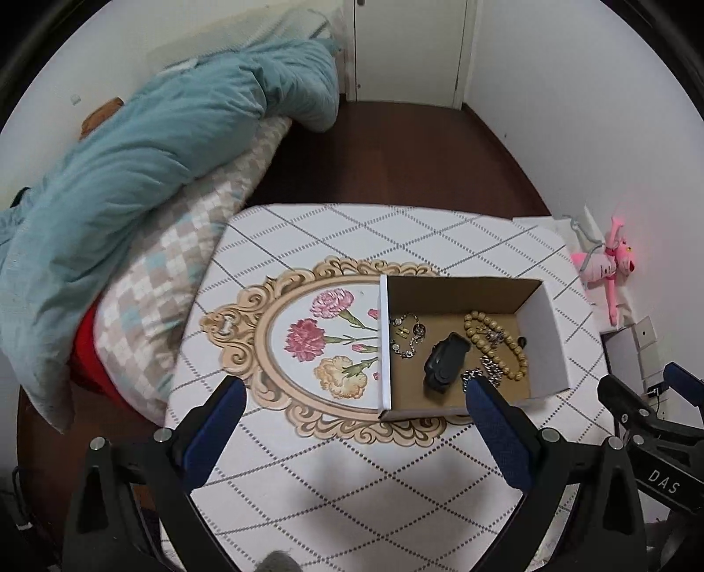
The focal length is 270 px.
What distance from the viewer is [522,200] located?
43.47 inches

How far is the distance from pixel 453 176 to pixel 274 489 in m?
1.367

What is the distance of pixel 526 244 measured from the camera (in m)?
0.357

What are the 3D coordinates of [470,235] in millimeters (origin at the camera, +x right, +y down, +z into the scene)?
(170, -95, 364)

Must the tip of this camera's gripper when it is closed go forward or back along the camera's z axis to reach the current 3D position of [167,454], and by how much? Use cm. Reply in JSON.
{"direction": "back", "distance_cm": 7.5}

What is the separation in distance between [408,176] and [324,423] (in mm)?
1178

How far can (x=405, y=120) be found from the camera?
4.975 ft

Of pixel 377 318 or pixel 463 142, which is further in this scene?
pixel 463 142

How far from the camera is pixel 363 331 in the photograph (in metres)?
0.292

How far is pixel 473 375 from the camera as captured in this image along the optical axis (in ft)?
0.833

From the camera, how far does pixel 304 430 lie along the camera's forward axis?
0.239 metres

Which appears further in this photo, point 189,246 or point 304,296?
point 189,246

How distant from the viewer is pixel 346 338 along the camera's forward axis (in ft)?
0.945

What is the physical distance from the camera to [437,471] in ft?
0.702

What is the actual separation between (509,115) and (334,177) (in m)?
1.112

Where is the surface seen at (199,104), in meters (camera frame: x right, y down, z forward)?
(-0.268, -0.338, 0.319)

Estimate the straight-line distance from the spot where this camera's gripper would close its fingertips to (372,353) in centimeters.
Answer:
15.1

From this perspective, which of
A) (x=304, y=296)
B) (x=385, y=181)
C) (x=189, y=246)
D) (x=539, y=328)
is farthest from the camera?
(x=385, y=181)

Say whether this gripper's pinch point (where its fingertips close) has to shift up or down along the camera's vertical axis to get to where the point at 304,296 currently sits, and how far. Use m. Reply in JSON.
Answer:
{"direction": "up", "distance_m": 0.039}

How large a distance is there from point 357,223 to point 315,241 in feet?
0.216

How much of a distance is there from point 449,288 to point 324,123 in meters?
0.985

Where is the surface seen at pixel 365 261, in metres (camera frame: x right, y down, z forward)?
(0.014, -0.048, 0.339)

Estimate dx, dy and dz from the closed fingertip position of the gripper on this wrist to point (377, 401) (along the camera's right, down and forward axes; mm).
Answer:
(23, 66, 122)

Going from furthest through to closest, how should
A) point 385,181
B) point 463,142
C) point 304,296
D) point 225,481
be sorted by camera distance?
1. point 463,142
2. point 385,181
3. point 304,296
4. point 225,481

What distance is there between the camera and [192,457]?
0.200 ft

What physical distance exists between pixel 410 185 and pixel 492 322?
3.266 ft
